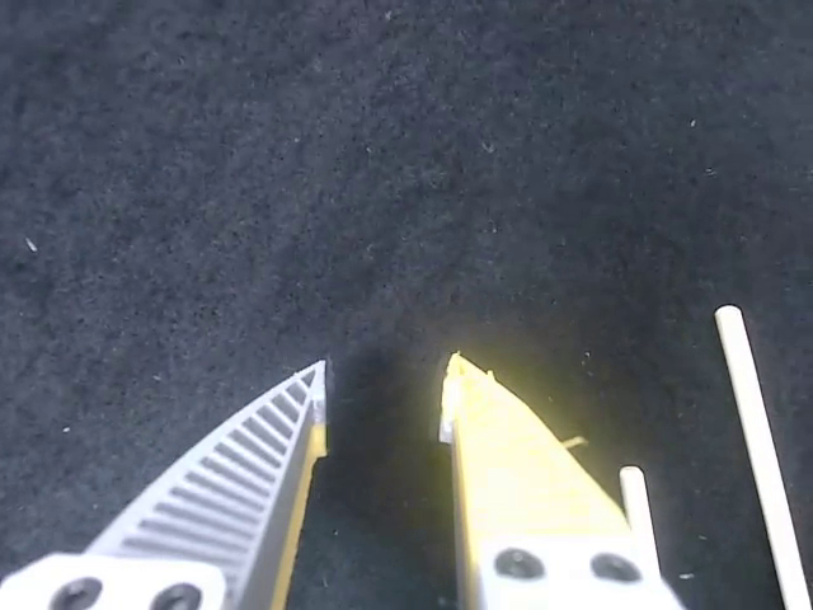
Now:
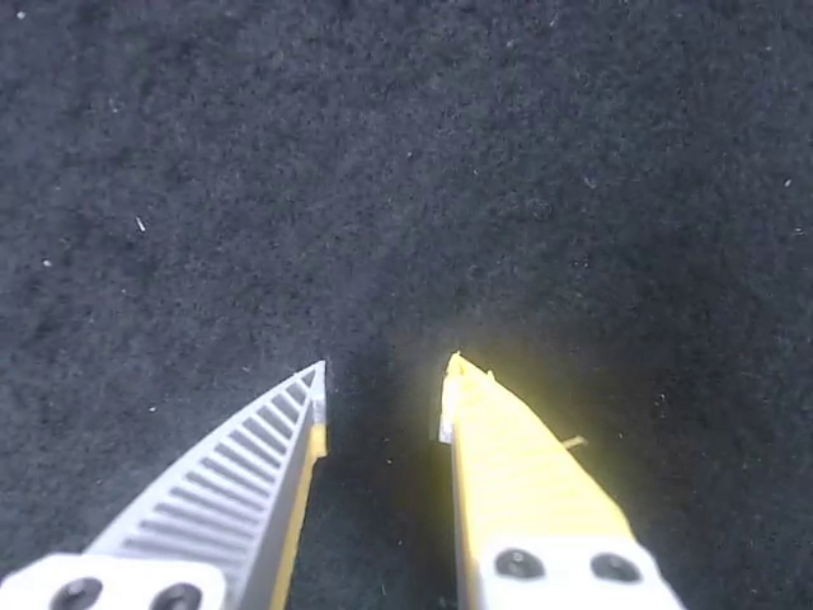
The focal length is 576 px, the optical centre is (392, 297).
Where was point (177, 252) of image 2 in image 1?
[71, 268]
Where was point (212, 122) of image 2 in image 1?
[91, 131]
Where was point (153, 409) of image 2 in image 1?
[67, 431]
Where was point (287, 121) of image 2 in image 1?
[169, 121]
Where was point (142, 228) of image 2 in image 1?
[33, 248]
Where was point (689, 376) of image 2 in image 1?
[612, 331]
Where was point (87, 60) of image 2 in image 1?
out of view
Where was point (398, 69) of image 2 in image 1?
[276, 54]
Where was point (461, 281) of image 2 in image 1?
[368, 263]
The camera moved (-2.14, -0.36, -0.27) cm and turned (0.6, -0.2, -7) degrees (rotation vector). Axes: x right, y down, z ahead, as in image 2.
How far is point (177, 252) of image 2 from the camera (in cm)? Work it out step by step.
In image 1: (71, 268)
Lens distortion: small
Corrected for the turn = (71, 268) rotated by (-0.6, 0.2, 7) degrees = (79, 235)
Parallax in x = 79 − 177 = -98 px
Pixels from centre = 79 − 392 = -313 px
Depth = (focal length × move right − pixels from centre × move ahead) / parallax = (576 × (-2.14) − (-313) × (-0.27)) / (-98) = (-1232.64 − 84.51) / (-98) = -1317.15 / (-98) = 13.4 cm
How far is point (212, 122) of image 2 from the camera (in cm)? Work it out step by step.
In image 1: (91, 131)
Lens distortion: small
Corrected for the turn = (91, 131) rotated by (-0.6, 0.2, 7) degrees = (117, 103)
Parallax in x = 117 − 212 = -95 px
Pixels from centre = 117 − 392 = -275 px
Depth = (focal length × move right − pixels from centre × move ahead) / parallax = (576 × (-2.14) − (-275) × (-0.27)) / (-95) = (-1232.64 − 74.25) / (-95) = -1306.89 / (-95) = 13.8 cm
